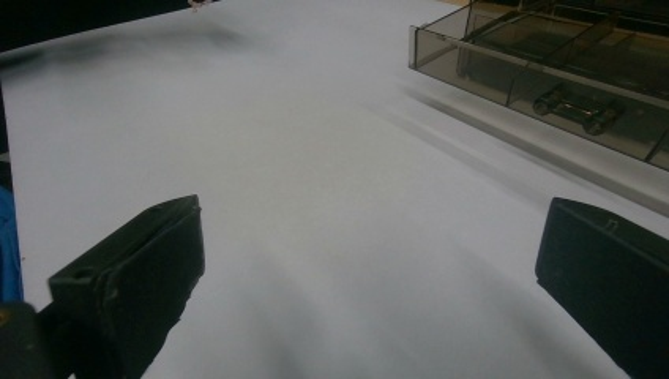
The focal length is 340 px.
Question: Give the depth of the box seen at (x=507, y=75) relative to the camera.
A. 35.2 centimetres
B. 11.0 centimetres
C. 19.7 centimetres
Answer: C. 19.7 centimetres

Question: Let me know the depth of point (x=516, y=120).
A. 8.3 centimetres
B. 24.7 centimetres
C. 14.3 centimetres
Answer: B. 24.7 centimetres

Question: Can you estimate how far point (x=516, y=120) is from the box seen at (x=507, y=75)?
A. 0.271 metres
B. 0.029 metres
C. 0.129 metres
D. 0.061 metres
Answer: D. 0.061 metres

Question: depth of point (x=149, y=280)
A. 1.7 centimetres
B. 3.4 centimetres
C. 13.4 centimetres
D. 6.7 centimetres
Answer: D. 6.7 centimetres

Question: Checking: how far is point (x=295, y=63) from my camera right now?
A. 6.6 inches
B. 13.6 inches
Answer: B. 13.6 inches

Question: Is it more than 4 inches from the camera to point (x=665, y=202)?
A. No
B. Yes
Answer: B. Yes

